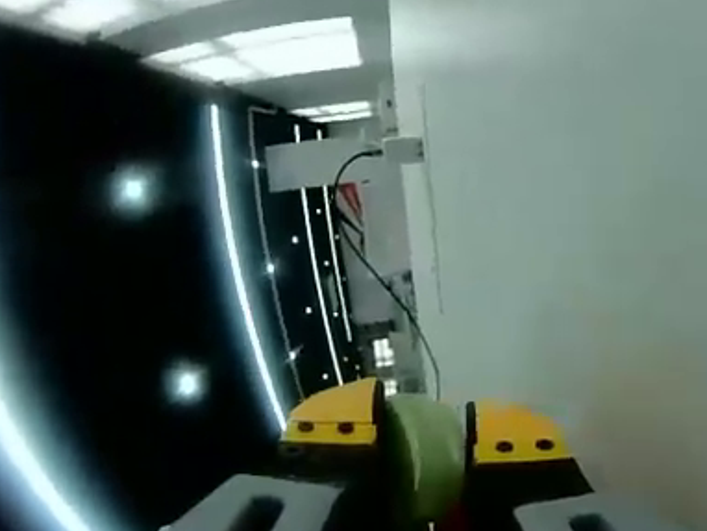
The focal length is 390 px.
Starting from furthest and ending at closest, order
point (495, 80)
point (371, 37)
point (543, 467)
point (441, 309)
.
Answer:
point (371, 37)
point (441, 309)
point (495, 80)
point (543, 467)

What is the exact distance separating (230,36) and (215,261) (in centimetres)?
234.9

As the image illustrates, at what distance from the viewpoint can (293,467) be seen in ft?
0.251

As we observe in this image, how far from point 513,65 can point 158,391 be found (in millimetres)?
3640

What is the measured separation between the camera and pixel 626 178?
7.5 cm

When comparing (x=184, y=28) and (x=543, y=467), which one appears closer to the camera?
(x=543, y=467)

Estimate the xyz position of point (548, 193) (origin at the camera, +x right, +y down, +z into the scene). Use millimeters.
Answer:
(68, -25, 124)

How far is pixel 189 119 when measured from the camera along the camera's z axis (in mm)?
3633

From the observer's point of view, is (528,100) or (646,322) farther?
(528,100)

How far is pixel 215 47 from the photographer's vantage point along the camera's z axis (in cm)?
262.0

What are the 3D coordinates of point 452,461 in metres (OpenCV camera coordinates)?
(0.022, 0.050, 0.088)

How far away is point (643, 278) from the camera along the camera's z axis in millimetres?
74

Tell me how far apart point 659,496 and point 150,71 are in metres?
3.910

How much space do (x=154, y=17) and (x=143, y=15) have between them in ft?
0.277

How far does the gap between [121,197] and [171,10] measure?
1.582 m

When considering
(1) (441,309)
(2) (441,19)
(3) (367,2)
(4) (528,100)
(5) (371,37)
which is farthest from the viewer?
(5) (371,37)

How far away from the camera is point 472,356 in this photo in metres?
0.317

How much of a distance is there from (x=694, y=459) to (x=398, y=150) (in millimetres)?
460

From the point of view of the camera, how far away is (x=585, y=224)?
0.100m

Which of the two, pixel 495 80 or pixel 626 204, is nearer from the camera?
pixel 626 204

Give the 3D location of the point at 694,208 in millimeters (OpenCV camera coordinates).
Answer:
(63, -9, 53)

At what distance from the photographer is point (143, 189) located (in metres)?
3.065

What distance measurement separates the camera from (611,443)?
0.095 meters
